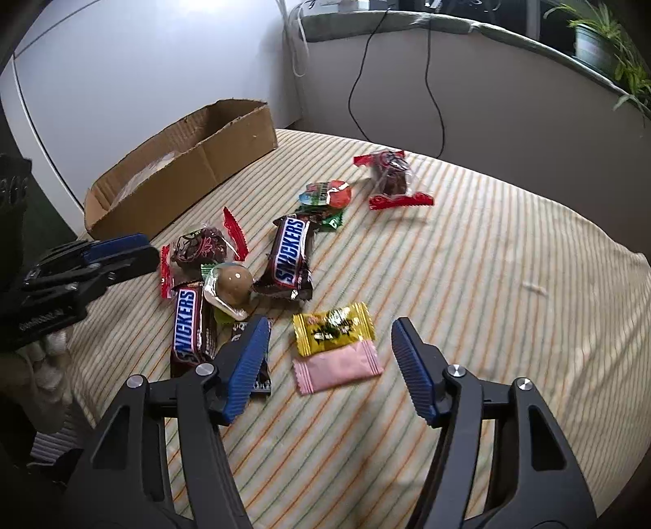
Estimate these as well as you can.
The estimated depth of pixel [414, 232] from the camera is 192 mm.
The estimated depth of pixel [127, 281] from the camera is 192 mm.
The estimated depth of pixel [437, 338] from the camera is 138 mm.
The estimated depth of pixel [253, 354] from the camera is 93 mm.
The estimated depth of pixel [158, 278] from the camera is 190 mm.
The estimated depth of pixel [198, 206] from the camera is 250 mm.
